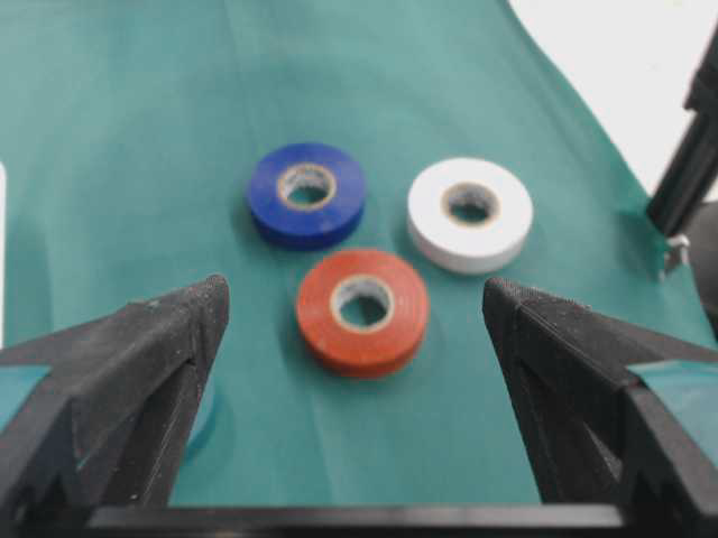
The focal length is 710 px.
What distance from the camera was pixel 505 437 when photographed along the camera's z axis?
1.246 feet

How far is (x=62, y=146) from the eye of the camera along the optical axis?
49.5 cm

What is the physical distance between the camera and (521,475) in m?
0.368

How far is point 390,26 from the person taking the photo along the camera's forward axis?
57.9 cm

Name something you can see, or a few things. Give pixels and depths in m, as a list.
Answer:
- dark frame post (684, 179): 0.404 m
- orange roll (361, 311): 0.422 m

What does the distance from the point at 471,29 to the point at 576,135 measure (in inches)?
5.29

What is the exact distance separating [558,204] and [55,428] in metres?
0.427

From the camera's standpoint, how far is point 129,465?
0.127 metres

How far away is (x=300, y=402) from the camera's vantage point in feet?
1.275

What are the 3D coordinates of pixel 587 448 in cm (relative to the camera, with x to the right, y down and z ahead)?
(4.3, 3.4, 12.9)

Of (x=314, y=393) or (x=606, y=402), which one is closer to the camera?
(x=606, y=402)

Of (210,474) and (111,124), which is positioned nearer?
(210,474)

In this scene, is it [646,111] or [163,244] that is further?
[646,111]

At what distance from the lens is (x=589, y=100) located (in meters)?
0.533

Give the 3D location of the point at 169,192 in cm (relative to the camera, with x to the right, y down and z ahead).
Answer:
(-11.9, -4.7, 47.4)

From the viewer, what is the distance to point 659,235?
1.441ft

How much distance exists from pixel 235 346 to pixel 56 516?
0.323 m

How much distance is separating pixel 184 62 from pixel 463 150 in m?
0.225
